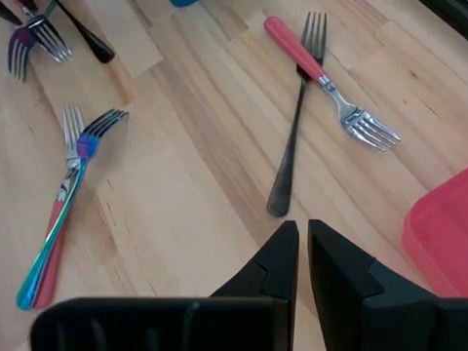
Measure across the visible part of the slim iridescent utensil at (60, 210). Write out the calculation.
Physical size ≈ 19.4 cm
Opposite edges: (16, 301), (110, 110)
Apparent size = sqrt((110 - 16)^2 + (301 - 110)^2) = 213 px
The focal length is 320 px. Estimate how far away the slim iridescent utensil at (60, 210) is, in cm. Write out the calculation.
Distance = focal length * physical size / apparent size = 320 * 19.4 / 213 = 29.1 cm
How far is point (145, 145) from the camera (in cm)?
31.8
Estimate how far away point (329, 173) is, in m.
0.282
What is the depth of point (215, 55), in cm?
34.2
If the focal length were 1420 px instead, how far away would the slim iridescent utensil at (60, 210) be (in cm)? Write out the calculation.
Distance = focal length * physical size / apparent size = 1420 * 19.4 / 213 = 129.3 cm
